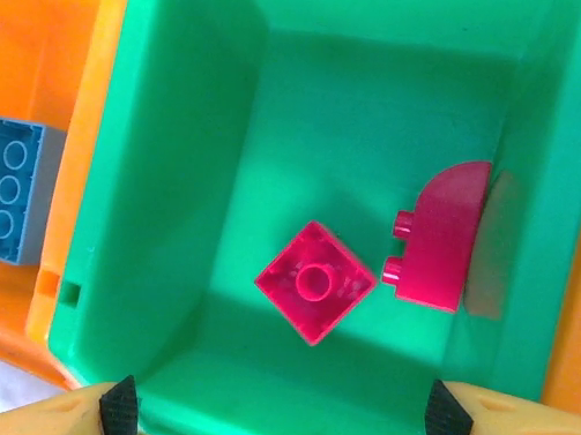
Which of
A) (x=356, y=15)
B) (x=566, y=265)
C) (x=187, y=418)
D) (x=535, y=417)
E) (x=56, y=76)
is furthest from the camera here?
(x=56, y=76)

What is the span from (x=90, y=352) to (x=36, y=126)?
0.398 ft

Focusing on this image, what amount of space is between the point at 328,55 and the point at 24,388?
0.716 feet

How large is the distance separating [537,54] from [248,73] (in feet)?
0.34

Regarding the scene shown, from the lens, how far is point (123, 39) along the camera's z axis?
126 mm

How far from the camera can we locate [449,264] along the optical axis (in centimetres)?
14.1

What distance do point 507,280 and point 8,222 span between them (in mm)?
208

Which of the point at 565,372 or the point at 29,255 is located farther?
the point at 29,255

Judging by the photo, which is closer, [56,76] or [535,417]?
[535,417]

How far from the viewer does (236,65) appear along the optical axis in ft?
0.58

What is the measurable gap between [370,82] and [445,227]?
0.237 feet

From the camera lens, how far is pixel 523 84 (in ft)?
0.47

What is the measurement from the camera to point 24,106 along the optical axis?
0.737 ft

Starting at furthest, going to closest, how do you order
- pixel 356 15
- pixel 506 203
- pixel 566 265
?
1. pixel 356 15
2. pixel 506 203
3. pixel 566 265

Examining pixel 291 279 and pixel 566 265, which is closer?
pixel 566 265

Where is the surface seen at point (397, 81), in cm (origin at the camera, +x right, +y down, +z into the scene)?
(4.2, -5.3, 18.1)

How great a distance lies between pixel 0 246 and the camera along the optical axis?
0.680ft

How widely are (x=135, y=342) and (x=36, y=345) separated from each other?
0.03m

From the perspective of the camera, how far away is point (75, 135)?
0.13 meters

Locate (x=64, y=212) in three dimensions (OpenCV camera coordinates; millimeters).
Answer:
(-65, -1, 129)

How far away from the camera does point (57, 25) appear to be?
22.4cm

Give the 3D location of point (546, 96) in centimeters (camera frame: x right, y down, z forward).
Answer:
(5.9, -2.8, 10.7)

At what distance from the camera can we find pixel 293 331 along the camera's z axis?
184 mm
